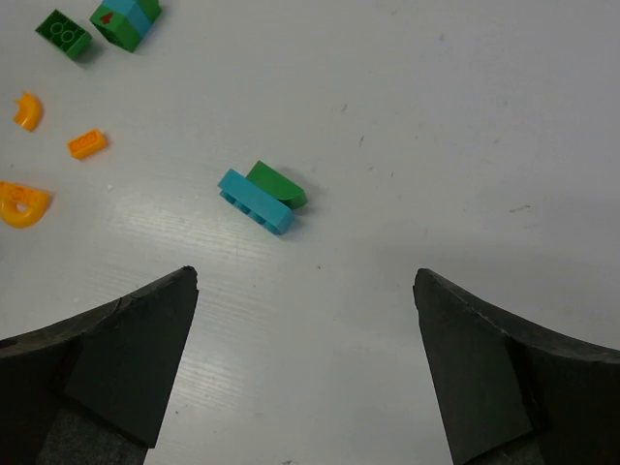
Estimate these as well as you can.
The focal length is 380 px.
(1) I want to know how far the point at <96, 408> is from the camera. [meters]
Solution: 0.084 meters
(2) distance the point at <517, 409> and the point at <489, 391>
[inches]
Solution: 0.5 inches
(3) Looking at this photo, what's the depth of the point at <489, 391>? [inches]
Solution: 3.3 inches
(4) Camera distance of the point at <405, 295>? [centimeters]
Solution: 31.7 centimeters
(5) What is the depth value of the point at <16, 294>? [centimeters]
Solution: 34.3 centimeters
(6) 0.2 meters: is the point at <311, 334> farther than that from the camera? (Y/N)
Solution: Y
